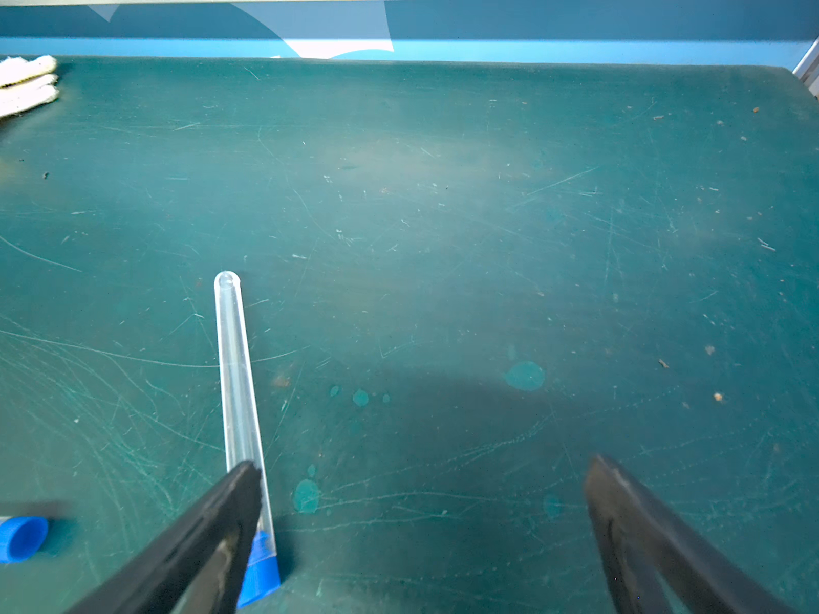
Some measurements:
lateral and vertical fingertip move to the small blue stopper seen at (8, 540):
172 millimeters to the left, then 66 millimeters down
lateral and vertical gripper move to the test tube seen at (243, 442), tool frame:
86 millimeters to the left, then 52 millimeters down
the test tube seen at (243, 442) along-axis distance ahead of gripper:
57 millimeters
